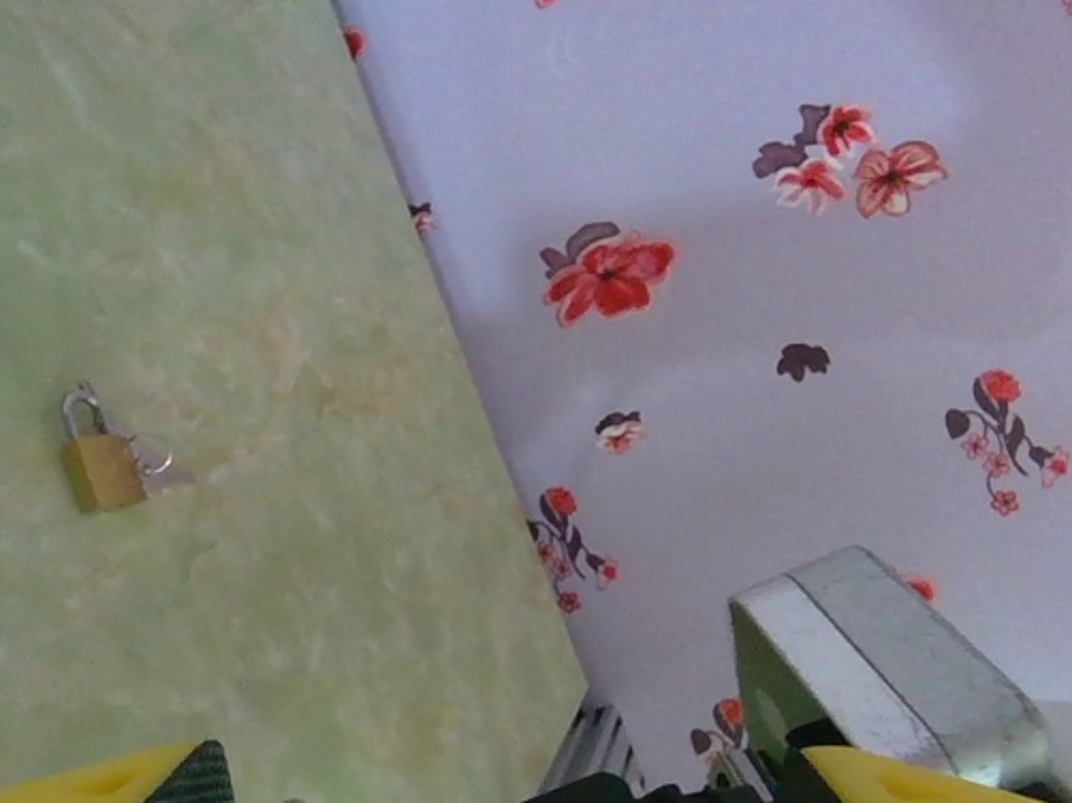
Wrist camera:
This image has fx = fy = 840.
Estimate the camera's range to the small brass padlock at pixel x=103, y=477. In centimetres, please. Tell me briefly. The distance from the camera to the small brass padlock at pixel x=103, y=477 is 28.1 cm.
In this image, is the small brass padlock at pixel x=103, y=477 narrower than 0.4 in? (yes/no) no
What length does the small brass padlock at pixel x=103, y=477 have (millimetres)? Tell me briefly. Physically, the small brass padlock at pixel x=103, y=477 is about 45 mm in length.
